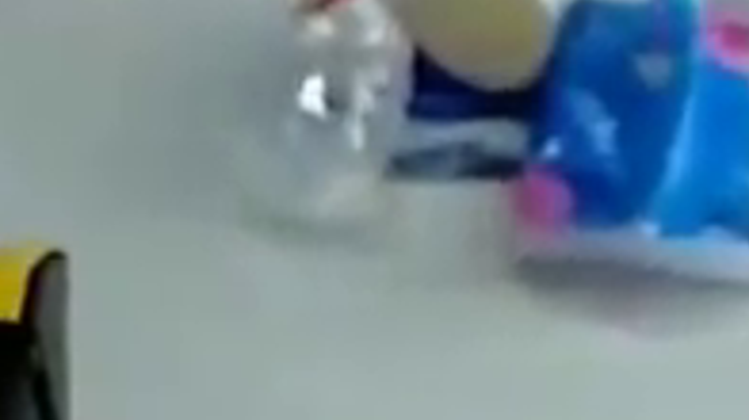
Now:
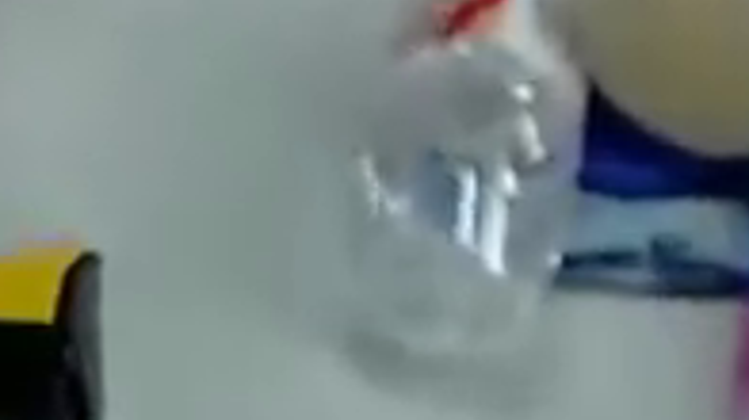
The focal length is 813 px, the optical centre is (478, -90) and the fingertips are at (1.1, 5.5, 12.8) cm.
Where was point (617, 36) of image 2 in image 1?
[427, 10]
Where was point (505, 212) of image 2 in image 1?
[360, 126]
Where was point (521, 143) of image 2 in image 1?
[365, 80]
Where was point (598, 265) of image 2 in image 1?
[421, 160]
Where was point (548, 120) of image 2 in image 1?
[385, 65]
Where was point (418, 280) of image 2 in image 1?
[296, 176]
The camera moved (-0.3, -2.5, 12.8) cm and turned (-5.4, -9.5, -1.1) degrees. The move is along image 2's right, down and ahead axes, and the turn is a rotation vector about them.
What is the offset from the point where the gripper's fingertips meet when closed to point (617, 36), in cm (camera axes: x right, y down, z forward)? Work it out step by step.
In image 1: (427, 10)
Lens distortion: small
With the camera's turn undone = (427, 10) rotated by (5.4, 9.5, 1.1) degrees = (561, -67)
Shift in y = -67 - 36 = -103 px
Pixels from centre = -67 - (-90) = 23 px
Depth = (focal length · move down - pixels from centre · move ahead) / shift = (813 · (-2.5) - 23 · 12.8) / (-103) = (-2032.5 - 294.4) / (-103) = -2326.9 / (-103) = 22.6 cm
Right of the camera = (x - centre x) · depth / focal length = (617 - 478) · 22.6 / 813 = 3.9 cm
Down from the camera = (y - centre y) · depth / focal length = (36 - (-90)) · 22.6 / 813 = 3.5 cm
From the fingertips = (right, down, depth) - fingertips = (3.9, 3.5, 22.6) - (1.1, 5.5, 12.8) = (2.8, -2.0, 9.8) cm
Would closing now pinch that exact spot? no
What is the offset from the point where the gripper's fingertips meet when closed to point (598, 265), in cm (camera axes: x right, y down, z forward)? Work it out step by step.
In image 1: (421, 160)
Lens distortion: too large to triangulate
Depth by eye ≈ 21.1 cm
Right of the camera ≈ 3.4 cm
Down from the camera ≈ 10.0 cm
From the fingertips = (right, down, depth) - fingertips = (3.4, 10.0, 21.1) - (1.1, 5.5, 12.8) = (2.3, 4.5, 8.3) cm
Would closing now pinch that exact spot? no
